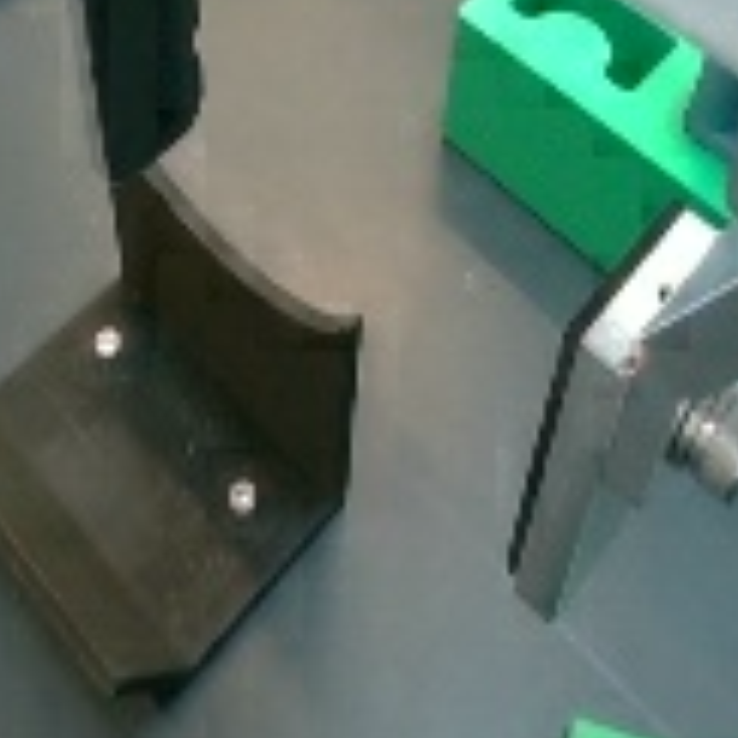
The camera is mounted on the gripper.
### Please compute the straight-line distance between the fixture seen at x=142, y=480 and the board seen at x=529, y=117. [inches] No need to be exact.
8 inches

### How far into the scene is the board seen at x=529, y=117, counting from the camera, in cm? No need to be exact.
41 centimeters

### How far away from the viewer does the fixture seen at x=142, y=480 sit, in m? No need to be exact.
0.34 meters

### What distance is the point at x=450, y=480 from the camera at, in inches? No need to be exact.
14 inches

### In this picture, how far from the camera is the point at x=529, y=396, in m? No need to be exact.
0.38 meters

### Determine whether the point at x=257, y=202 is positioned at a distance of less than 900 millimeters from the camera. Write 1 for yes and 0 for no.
1

